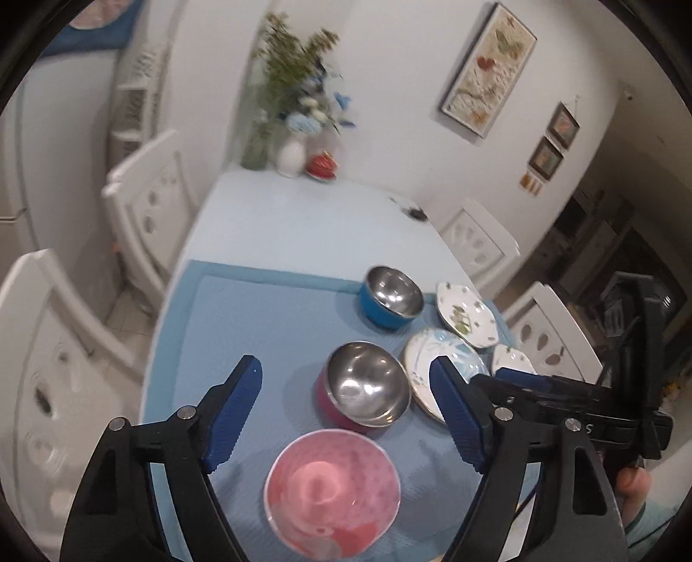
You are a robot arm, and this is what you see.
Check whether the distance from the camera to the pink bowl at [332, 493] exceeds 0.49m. No.
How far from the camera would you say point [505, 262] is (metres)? 0.727
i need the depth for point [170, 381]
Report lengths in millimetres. 248
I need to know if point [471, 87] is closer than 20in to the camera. No.
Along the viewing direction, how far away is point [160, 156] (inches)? 15.2
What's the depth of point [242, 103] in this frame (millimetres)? 588
